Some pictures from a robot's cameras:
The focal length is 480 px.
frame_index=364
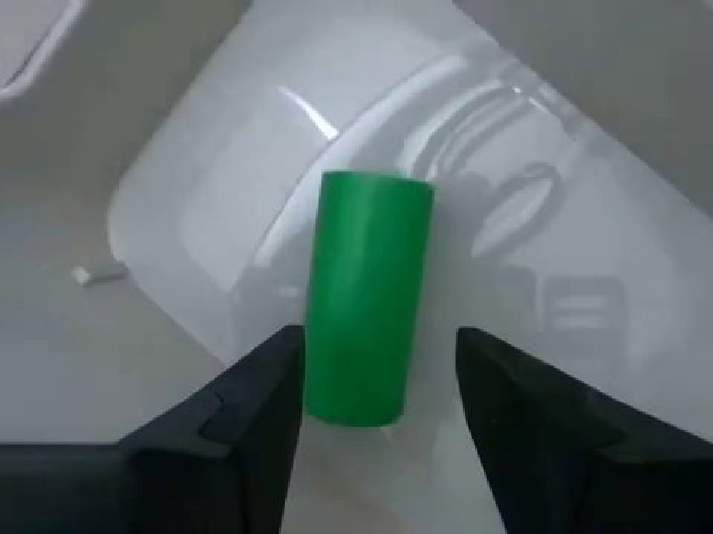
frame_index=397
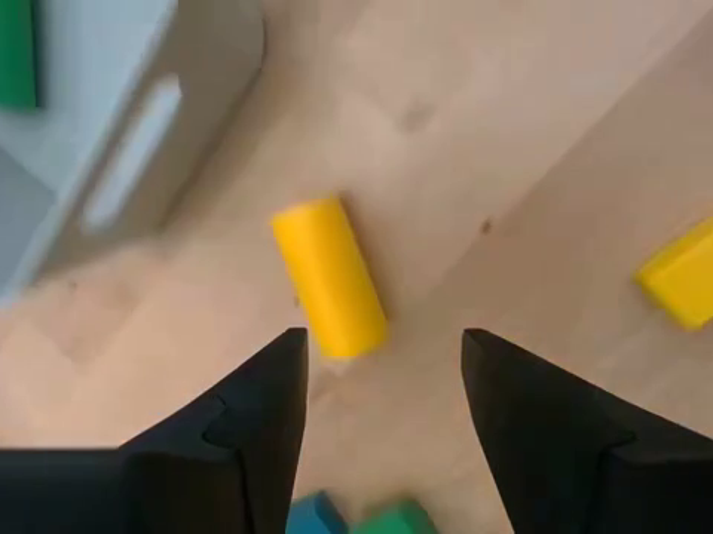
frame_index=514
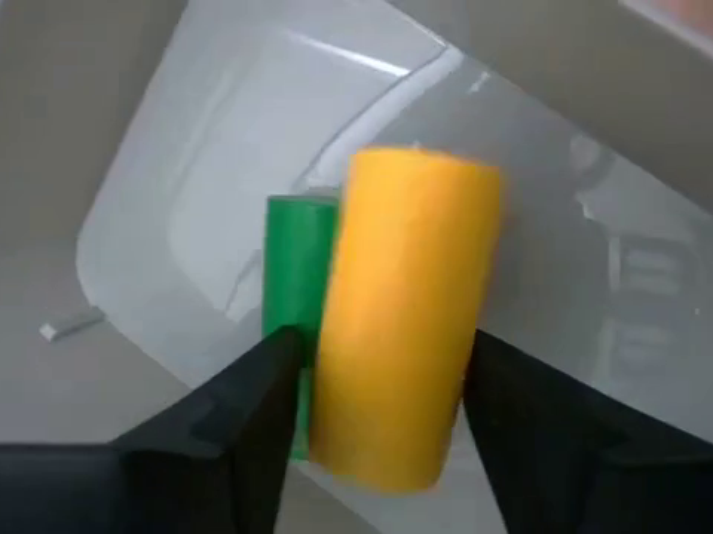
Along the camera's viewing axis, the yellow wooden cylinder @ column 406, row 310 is 3 in out.
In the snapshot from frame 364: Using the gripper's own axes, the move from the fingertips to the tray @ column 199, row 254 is 2 in to the left, 0 in up and 2 in forward.
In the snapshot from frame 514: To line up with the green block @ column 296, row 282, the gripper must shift left.
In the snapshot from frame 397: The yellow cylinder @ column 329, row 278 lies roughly 3 in from the fingertips.
